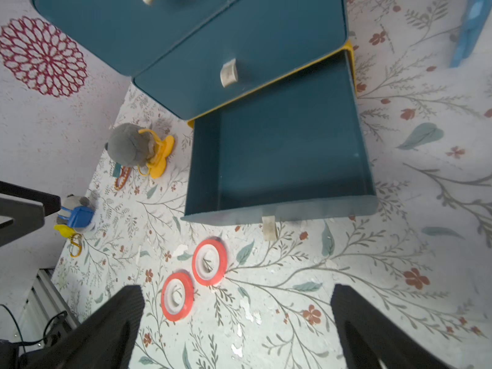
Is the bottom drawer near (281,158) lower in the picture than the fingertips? No.
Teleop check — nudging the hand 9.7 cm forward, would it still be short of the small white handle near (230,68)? Yes.
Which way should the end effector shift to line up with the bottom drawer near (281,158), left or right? Easy: right.
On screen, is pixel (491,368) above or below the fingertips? Pixel (491,368) appears below the fingertips in the image.
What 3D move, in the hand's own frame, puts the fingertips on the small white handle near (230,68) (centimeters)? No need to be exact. Move 1 cm left, 9 cm up and 14 cm forward.
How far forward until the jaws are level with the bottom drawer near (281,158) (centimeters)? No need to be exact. About 18 cm.
